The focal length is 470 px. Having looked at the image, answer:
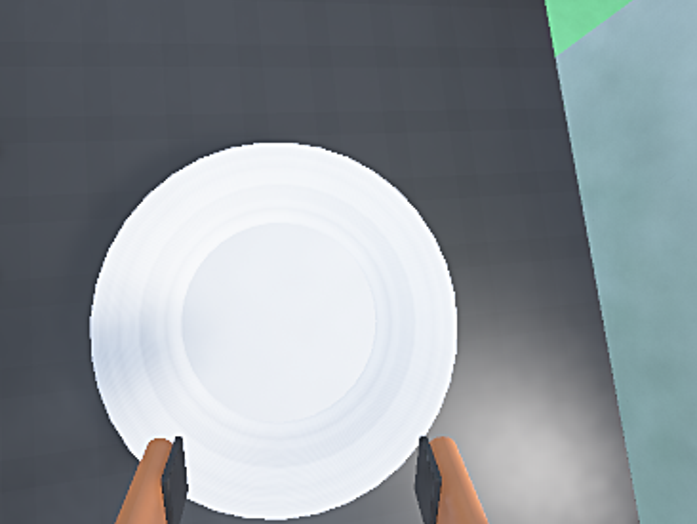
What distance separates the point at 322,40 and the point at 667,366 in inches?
16.70

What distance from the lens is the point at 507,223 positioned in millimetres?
288

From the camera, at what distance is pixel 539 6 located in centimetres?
31.2

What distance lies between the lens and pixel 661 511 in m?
0.488

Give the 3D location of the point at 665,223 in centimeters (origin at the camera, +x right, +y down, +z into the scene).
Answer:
(27.9, -3.5, 45.0)

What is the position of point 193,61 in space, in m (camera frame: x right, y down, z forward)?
(-0.085, -0.109, 0.242)

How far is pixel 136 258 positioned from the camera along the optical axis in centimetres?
21.0

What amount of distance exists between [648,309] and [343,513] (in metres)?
0.375

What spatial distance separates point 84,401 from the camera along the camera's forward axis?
0.212 m

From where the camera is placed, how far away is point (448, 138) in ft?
0.927

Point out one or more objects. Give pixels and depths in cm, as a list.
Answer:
- plate (275, 328): 23.7 cm

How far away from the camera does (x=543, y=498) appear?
27.5 cm

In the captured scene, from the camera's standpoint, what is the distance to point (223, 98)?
0.805ft
